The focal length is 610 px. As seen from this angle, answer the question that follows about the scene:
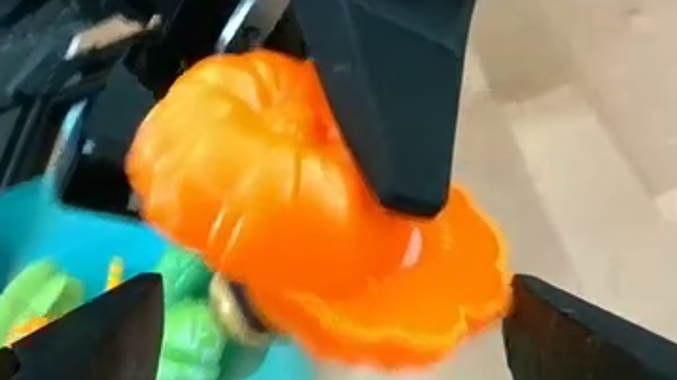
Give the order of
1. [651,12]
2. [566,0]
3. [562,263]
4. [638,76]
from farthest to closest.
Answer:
[566,0] → [651,12] → [638,76] → [562,263]

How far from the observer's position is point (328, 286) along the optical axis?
9.5 cm

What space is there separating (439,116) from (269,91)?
27mm

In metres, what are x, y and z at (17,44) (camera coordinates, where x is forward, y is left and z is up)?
(3.111, 1.712, 0.779)

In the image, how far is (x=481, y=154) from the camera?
0.368 m

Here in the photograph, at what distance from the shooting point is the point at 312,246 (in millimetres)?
92

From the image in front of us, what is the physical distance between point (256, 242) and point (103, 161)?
96 mm

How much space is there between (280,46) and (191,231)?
8.6cm

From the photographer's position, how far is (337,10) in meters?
0.097

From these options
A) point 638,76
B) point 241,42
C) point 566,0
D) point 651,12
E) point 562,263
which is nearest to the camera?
point 241,42

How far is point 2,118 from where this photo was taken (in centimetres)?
265.5

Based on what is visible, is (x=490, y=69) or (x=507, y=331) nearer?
(x=507, y=331)

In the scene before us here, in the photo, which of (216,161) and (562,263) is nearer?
(216,161)

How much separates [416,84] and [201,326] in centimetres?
23.7

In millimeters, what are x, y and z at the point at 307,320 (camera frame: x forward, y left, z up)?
(96, 5, -20)

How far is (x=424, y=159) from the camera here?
93 mm

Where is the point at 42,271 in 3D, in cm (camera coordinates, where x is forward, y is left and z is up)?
(36.9, 18.7, -5.1)

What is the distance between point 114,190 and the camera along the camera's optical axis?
176mm

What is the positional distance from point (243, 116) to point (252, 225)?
1.8 cm

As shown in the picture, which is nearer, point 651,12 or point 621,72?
point 621,72

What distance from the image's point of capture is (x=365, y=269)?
0.096 metres

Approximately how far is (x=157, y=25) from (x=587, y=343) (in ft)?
0.400

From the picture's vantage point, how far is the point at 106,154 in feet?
0.548
